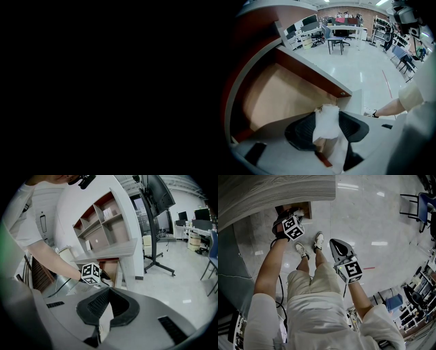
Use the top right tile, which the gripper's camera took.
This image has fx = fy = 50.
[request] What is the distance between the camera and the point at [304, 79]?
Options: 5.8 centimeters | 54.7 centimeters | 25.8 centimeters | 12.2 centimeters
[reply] 12.2 centimeters
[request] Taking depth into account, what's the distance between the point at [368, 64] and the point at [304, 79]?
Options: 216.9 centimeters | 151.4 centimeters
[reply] 151.4 centimeters
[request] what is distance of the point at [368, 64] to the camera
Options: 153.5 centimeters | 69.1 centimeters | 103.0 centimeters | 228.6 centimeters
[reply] 103.0 centimeters
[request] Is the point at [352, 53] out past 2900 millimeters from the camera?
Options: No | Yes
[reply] No
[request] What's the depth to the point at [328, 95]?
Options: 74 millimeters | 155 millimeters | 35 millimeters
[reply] 155 millimeters
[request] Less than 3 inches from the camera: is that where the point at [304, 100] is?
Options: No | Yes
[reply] No
